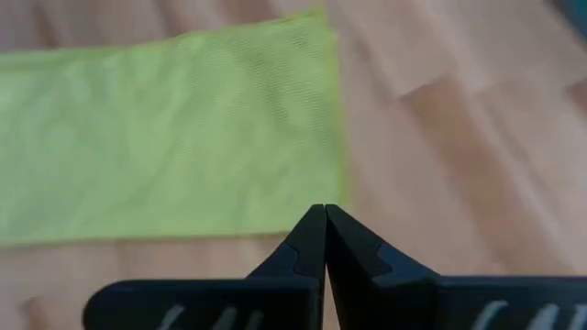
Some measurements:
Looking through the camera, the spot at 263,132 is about 21.1 centimetres away.
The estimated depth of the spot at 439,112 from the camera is 19.6 centimetres.
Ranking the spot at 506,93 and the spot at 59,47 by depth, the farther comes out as the spot at 59,47.
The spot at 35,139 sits 23.5 centimetres from the camera.
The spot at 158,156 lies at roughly 21.9 centimetres from the camera.
